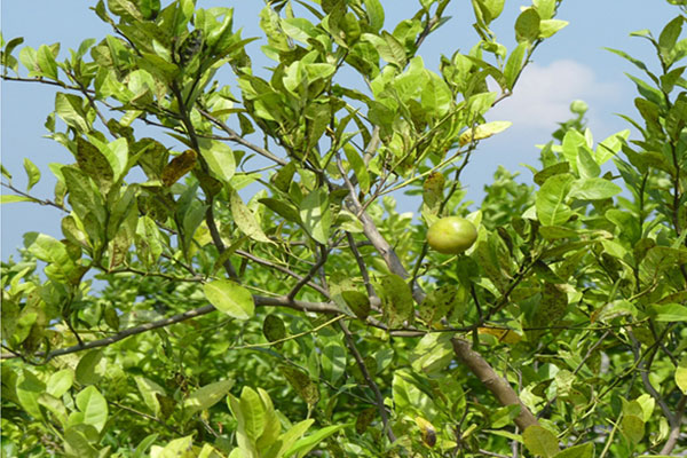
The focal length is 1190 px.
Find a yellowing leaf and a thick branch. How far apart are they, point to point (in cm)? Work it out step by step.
Yellowing leaf: pixel (482, 132), depth ≈ 152.3 cm
Thick branch: pixel (458, 345), depth ≈ 156.0 cm
Difference across the image ≈ 27.9 cm
Depth difference = 156.0 − 152.3 = 3.7 cm
Straight-line distance = √(difference across the image² + depth difference²) = √(27.9² + 3.7²) = 28.1 cm
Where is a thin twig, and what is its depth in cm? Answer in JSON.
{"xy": [369, 381], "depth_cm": 167.3}
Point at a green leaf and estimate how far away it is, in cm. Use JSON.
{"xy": [316, 215], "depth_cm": 128.5}
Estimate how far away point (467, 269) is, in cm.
141.0
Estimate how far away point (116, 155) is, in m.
1.259
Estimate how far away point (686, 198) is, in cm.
152.5
